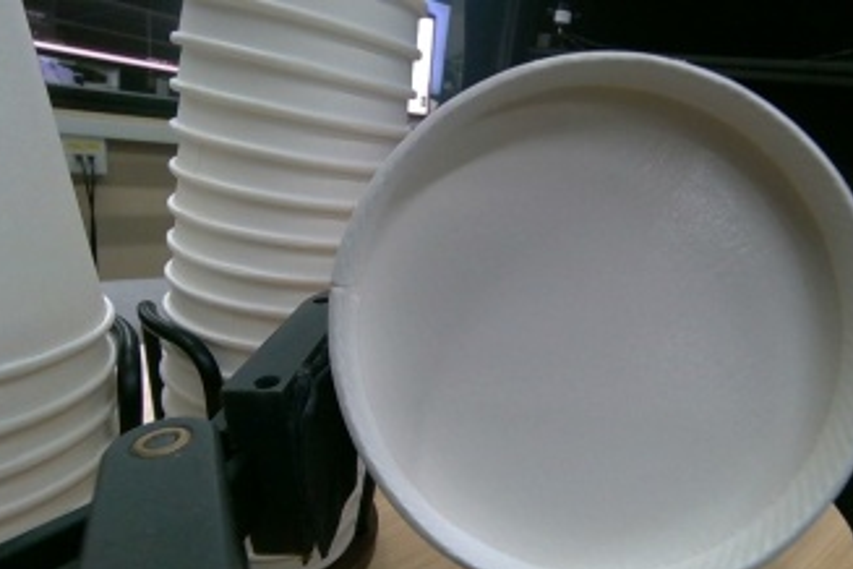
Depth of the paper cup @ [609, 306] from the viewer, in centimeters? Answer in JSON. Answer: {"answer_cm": 7.9}
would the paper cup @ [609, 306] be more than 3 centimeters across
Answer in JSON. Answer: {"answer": true}
